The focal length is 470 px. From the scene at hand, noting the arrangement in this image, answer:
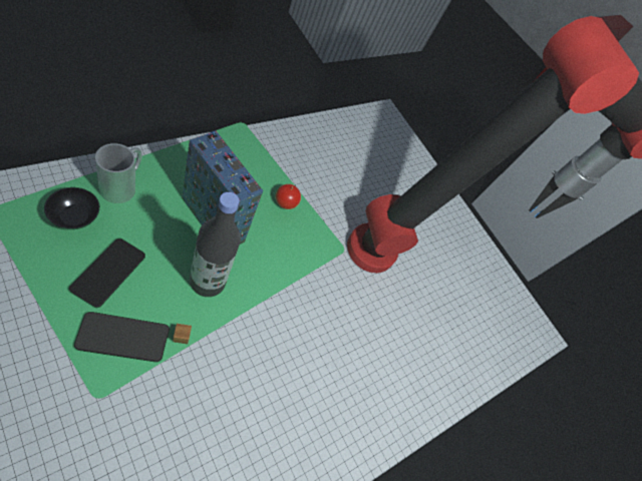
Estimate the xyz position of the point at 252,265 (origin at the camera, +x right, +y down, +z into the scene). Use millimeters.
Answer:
(-152, 54, 1051)

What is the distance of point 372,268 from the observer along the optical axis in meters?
1.12

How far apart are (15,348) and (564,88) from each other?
1.00 meters

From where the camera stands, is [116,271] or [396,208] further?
[396,208]

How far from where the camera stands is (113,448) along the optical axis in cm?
79.8

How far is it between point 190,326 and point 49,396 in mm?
255

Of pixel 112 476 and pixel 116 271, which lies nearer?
pixel 112 476

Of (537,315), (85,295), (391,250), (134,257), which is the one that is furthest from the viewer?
(537,315)

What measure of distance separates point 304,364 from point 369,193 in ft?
1.67

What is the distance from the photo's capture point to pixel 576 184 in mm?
1010

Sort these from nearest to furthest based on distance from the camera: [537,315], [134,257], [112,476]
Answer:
[112,476], [134,257], [537,315]

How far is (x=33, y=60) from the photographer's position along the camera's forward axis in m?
2.18

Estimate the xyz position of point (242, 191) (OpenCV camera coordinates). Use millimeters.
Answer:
(-148, -92, 893)

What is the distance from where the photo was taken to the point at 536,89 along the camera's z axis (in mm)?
763

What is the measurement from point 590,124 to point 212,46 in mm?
1916

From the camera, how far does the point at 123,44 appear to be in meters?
2.40

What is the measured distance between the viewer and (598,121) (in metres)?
1.93

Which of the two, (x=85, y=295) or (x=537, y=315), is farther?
(x=537, y=315)

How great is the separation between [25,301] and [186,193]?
1.214 feet

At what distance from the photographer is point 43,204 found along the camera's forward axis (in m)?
0.97

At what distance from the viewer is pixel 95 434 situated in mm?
800

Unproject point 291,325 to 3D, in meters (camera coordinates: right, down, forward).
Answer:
(-0.063, 0.181, 1.010)

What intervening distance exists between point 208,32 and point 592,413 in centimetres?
274.1
